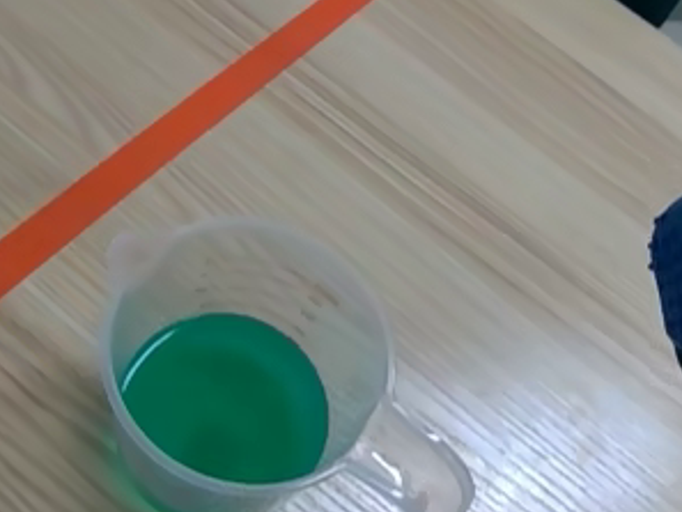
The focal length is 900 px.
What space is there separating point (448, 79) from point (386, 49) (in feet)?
0.12

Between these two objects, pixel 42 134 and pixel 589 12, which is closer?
pixel 42 134

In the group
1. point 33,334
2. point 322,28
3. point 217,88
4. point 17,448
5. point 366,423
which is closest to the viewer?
point 366,423

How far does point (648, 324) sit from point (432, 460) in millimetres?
145

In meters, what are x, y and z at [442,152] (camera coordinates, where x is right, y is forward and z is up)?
(0.052, 0.461, 0.054)

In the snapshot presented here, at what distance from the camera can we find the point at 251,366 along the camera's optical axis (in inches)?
13.83

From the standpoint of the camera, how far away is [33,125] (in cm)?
40.3

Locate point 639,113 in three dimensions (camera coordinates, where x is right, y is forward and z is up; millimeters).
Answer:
(175, 517, 83)

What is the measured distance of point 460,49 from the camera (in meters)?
0.50

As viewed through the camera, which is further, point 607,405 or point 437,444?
point 607,405

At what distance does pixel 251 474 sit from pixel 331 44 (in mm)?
240

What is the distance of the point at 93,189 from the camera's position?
0.40m

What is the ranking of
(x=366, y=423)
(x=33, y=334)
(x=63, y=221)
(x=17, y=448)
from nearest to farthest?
(x=366, y=423)
(x=17, y=448)
(x=33, y=334)
(x=63, y=221)

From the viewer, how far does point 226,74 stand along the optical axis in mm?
447

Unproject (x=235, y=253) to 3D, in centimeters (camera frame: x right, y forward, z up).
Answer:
(-3.6, 31.3, 0.1)

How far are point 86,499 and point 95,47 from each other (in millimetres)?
217

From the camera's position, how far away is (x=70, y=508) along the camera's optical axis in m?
0.33

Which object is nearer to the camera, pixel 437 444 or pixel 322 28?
pixel 437 444

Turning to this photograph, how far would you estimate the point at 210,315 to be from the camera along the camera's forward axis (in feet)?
1.12

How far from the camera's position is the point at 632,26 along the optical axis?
0.55 meters

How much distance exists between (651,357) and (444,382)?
0.11 meters

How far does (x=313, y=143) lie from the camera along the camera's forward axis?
0.44 metres

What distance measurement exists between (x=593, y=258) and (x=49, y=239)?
261mm
